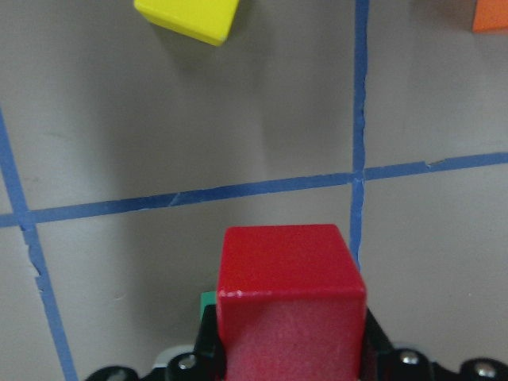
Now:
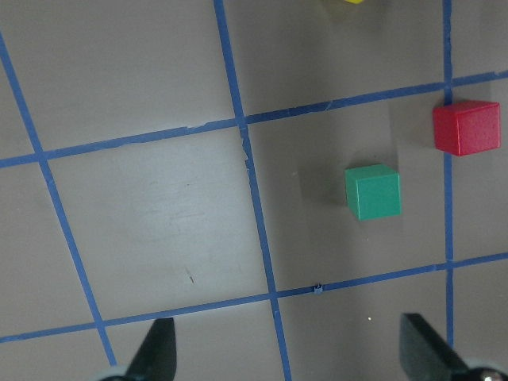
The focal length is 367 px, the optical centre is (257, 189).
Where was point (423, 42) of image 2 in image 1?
[315, 107]
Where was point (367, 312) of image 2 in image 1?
out of view
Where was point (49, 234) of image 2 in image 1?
out of view
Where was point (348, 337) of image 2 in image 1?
out of view
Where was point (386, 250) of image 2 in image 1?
out of view
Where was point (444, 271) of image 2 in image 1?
out of view
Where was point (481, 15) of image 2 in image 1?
[404, 72]
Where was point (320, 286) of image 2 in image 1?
out of view
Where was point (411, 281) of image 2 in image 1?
out of view
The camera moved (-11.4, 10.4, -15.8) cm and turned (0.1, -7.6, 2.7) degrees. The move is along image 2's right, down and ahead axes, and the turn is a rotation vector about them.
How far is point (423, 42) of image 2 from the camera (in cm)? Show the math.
Same point in image 1: (315, 107)
Lens distortion: small
With the camera's turn undone = (315, 107) rotated by (-0.1, 7.6, -2.7) degrees = (362, 101)
Shift in x = 362 − 423 = -61 px
Pixels from centre = 362 − 257 = 105 px
Depth = (focal length × move right − pixels from centre × move ahead) ÷ shift = (367 × (-11.4) − 105 × (-15.8)) ÷ (-61) = (-4183.8 − (-1659)) ÷ (-61) = -2524.8 ÷ (-61) = 41.4 cm
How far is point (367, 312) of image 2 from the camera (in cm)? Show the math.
Same point in image 1: out of view, so can't triangulate
Depth by eye ≈ 51.2 cm
